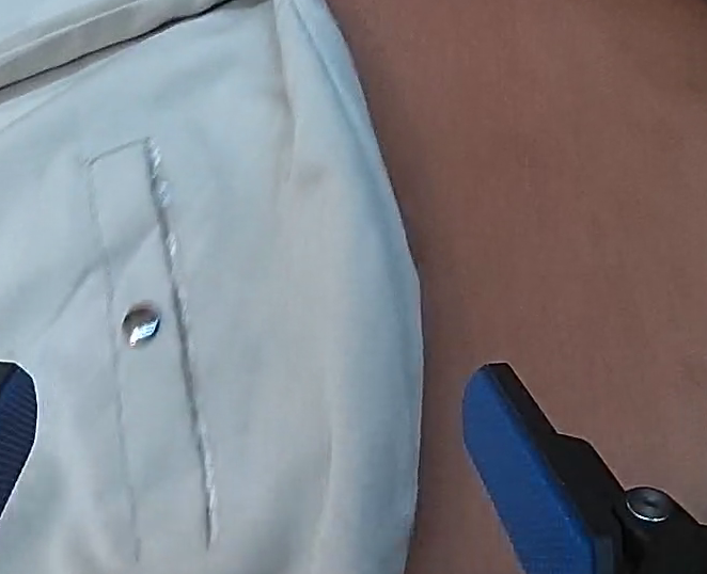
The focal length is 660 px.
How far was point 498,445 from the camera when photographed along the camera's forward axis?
0.351 feet

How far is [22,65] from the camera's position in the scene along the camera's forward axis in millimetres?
290

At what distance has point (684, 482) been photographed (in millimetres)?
168

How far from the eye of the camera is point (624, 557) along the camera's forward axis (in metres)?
0.076

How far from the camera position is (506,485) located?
10.3 centimetres
